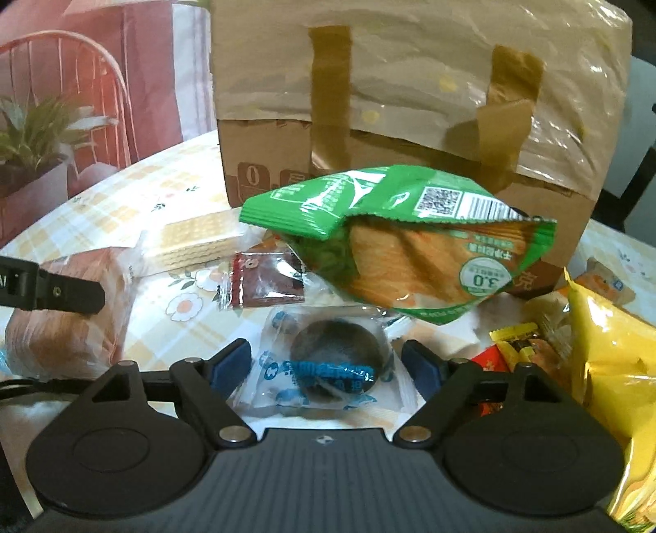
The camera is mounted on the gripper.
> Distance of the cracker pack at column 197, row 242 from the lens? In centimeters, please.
21.1 cm.
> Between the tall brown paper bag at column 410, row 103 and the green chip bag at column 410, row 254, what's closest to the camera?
The green chip bag.
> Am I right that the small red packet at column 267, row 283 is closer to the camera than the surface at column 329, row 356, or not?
No.
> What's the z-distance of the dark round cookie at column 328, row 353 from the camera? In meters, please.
0.132 m.
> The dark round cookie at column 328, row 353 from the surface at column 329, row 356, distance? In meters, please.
0.002 m.
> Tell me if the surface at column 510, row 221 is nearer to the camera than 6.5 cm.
No.
